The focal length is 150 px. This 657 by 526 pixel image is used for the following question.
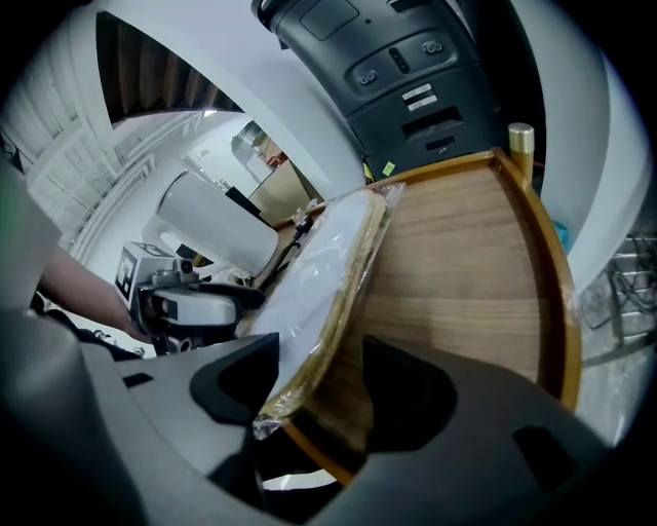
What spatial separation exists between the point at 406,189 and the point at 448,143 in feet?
1.612

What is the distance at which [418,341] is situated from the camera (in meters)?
0.087

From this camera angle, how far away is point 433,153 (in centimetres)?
41.2

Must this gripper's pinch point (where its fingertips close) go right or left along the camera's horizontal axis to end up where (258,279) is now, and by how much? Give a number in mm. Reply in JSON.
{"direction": "left", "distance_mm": 134}

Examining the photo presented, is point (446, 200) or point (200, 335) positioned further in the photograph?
point (200, 335)

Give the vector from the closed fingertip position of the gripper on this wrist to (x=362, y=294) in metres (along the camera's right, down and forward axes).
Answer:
(0.044, -0.024, 0.031)

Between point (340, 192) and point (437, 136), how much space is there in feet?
1.424

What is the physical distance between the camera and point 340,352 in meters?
0.120

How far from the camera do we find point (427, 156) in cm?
43.2

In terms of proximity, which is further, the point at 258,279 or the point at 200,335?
the point at 258,279

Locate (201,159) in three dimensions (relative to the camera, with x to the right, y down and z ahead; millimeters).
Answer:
(-2335, -2010, 2238)

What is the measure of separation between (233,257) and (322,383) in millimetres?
294

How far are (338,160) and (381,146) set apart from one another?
0.222 m

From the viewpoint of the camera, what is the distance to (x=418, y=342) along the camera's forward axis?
87mm

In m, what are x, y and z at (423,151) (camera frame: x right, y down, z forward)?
(0.361, -0.396, 0.425)

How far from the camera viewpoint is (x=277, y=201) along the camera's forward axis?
2.543 feet

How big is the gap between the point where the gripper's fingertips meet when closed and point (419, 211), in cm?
15.4

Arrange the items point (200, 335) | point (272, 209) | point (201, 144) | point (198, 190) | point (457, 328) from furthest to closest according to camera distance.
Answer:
1. point (201, 144)
2. point (272, 209)
3. point (198, 190)
4. point (200, 335)
5. point (457, 328)

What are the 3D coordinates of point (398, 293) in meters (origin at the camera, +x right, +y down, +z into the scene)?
(0.061, 0.024, 0.115)

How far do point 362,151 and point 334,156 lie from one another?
0.131 metres

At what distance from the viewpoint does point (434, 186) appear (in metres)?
0.139

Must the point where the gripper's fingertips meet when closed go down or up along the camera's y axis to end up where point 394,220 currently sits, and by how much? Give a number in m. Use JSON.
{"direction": "up", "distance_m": 0.099}

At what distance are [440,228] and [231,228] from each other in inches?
13.46

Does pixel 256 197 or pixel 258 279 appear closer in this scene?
pixel 258 279

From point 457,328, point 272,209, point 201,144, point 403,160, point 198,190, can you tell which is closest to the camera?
point 457,328

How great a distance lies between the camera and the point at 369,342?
0.078m

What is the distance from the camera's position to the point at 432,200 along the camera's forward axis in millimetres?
134
